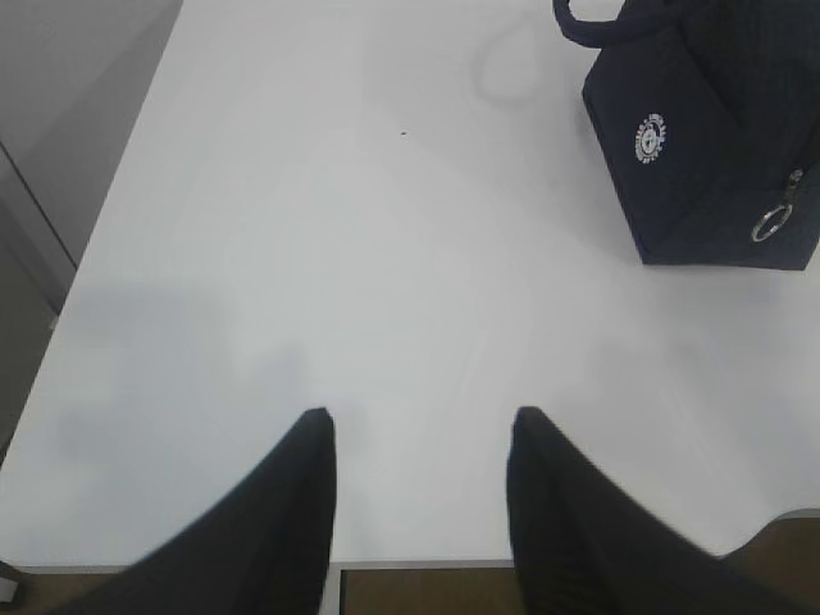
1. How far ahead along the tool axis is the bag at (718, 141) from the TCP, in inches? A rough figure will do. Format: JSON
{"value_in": 10}
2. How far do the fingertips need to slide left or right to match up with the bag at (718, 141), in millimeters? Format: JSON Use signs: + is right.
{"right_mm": 161}
